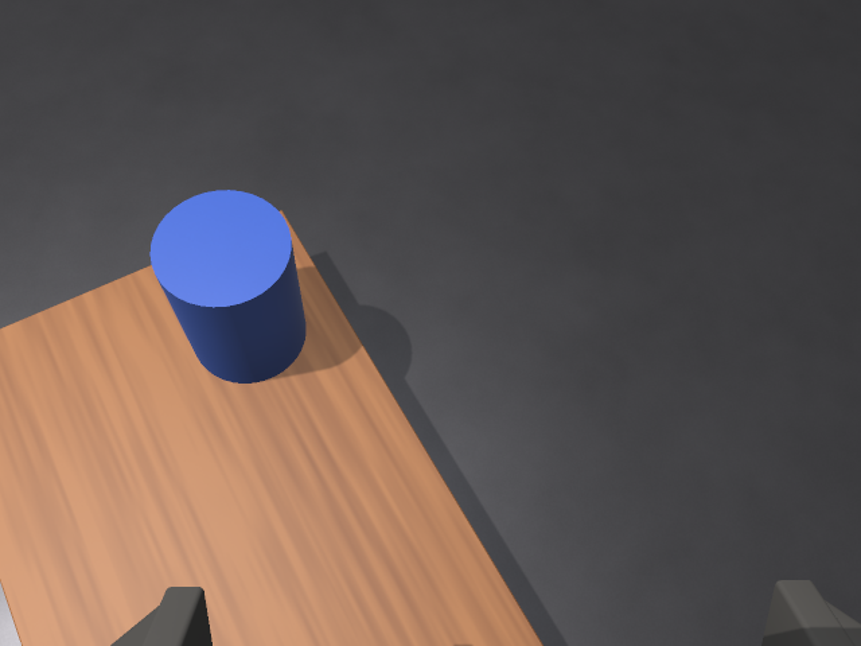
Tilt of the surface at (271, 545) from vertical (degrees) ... 90°
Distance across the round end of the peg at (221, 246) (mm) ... 43 millimeters
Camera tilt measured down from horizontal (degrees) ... 63°
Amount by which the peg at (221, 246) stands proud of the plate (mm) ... 60 millimeters
